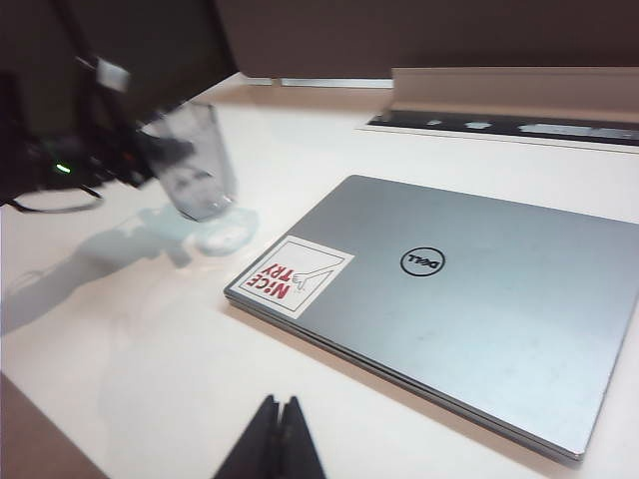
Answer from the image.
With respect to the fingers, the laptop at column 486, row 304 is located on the right.
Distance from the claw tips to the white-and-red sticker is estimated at 35.1 centimetres.
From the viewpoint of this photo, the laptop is 35.9 centimetres away.
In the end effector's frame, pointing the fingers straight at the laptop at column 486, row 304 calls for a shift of 13.2 centimetres to the right and 15.1 centimetres down.
